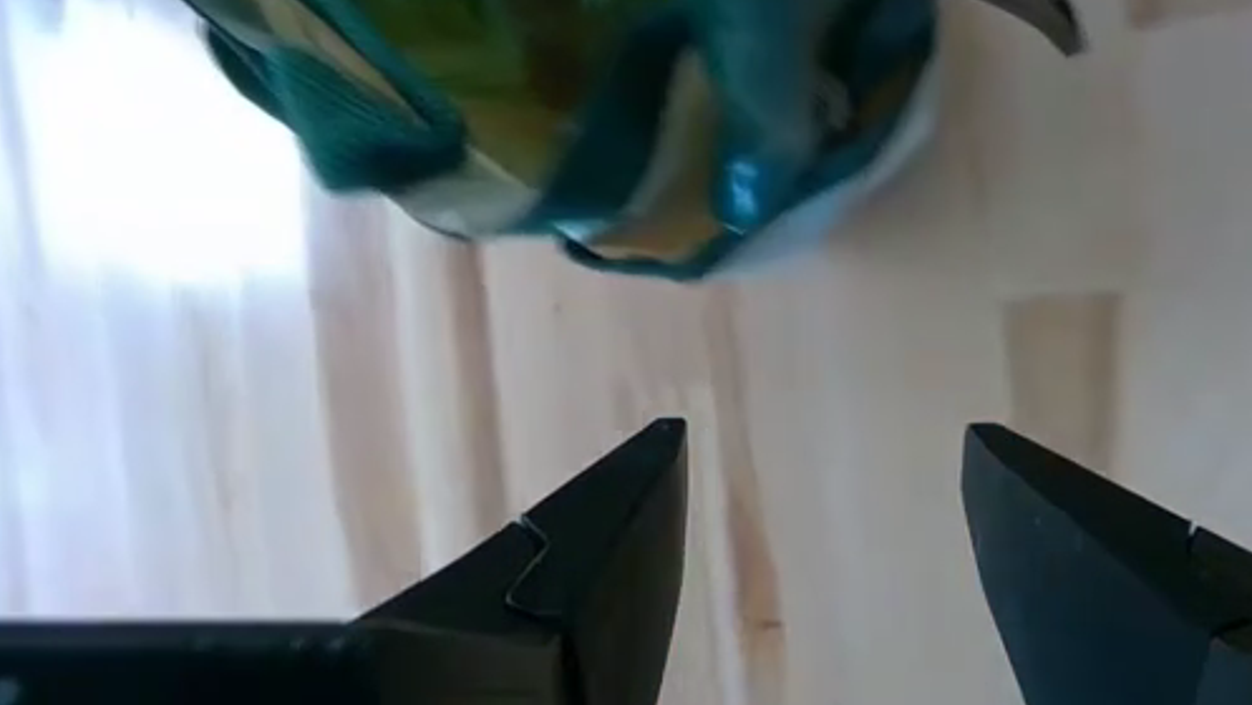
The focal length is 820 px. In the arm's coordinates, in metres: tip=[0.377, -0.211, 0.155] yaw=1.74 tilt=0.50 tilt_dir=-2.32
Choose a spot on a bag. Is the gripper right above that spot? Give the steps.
Bag: at (510, 69)
Where the gripper would land: (938, 409)
Error right in the picture: about -0.066 m
Error up in the picture: about 0.070 m
Picture right, in the arm's axes = (cos(yaw), sin(yaw)) = (cos(1.74), sin(1.74)) = (-0.168, 0.986)
Picture up, in the arm's axes = (-sin(yaw), cos(yaw)) = (-0.986, -0.168)
Move = error right * picture right + error up * picture up = -0.066 * (-0.168, 0.986) + 0.070 * (-0.986, -0.168) = (-0.058, -0.077) m
Goal = tip + move = (0.377, -0.211) + (-0.058, -0.077) = (0.319, -0.288) m
Distance to move = sqrt((-0.058)^2 + (-0.077)^2) = 0.096 m
Lined up (within 0.02 m)? 0.096 >= 0.02, so no
